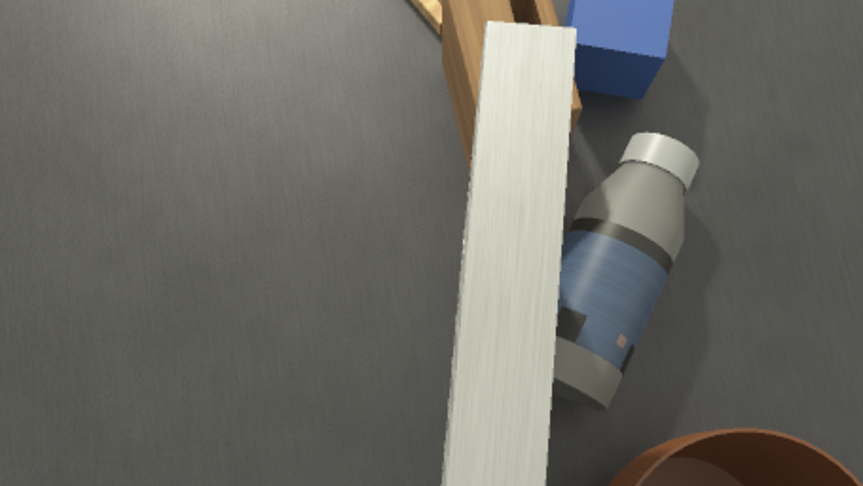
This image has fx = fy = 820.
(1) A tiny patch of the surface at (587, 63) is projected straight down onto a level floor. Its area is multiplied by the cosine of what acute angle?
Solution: Around 90 degrees.
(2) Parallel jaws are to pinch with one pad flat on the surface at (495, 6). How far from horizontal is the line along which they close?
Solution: Around 90 degrees.
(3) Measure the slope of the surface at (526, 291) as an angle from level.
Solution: Around 0 degrees.
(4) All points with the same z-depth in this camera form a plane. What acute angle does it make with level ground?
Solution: Around 15 degrees.
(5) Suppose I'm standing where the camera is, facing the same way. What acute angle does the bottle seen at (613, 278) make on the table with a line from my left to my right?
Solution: Around 64 degrees.
